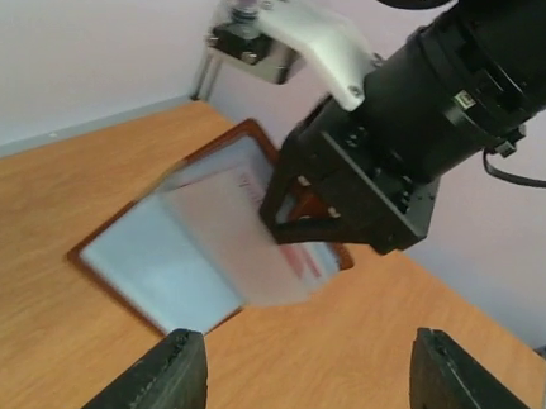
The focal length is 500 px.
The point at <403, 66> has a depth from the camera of 195 millimetres.
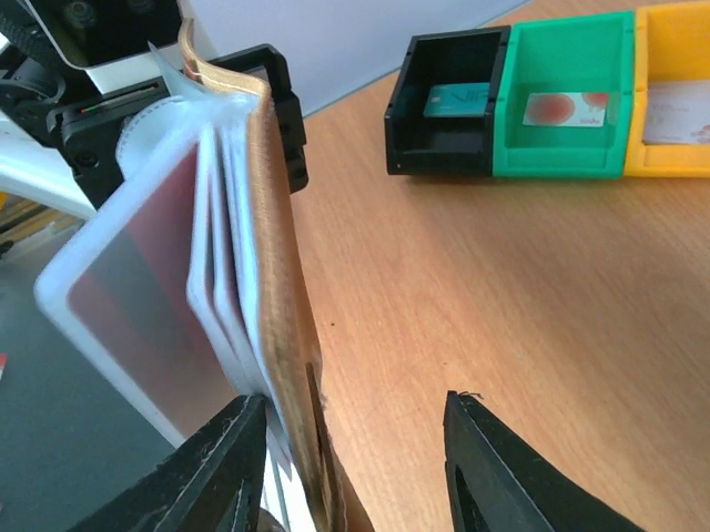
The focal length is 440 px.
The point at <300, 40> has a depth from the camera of 657 millimetres.
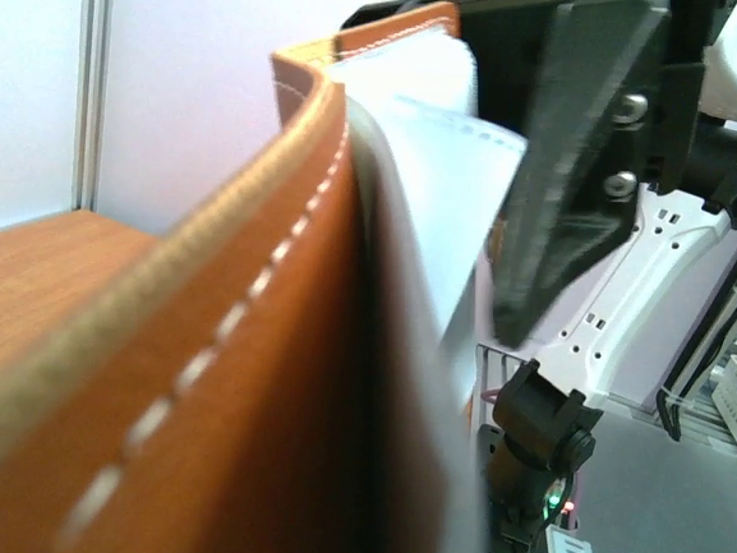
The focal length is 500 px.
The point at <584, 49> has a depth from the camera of 110 millimetres.
